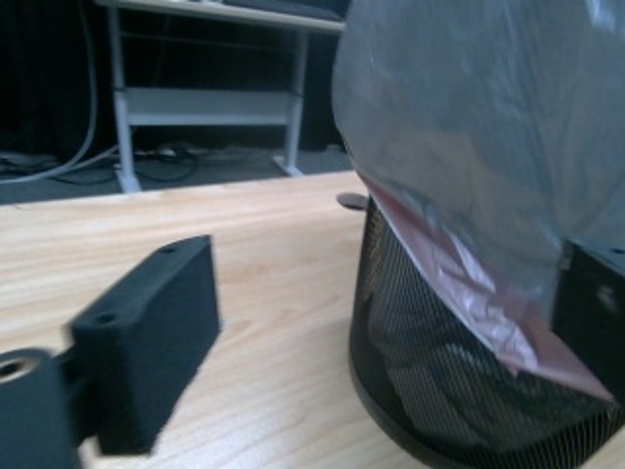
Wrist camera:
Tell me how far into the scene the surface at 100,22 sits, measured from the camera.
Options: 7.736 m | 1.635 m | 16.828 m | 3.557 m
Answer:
1.635 m
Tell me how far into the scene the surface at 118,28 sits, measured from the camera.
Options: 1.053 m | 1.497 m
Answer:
1.497 m
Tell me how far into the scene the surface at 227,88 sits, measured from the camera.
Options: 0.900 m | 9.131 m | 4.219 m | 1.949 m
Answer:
1.949 m
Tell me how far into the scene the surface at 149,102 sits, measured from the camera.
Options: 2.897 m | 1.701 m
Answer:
1.701 m
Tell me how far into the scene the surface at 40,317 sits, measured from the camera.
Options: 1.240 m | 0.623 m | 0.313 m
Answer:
0.313 m
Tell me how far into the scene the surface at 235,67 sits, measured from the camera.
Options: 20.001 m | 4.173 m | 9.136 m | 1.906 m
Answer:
1.906 m
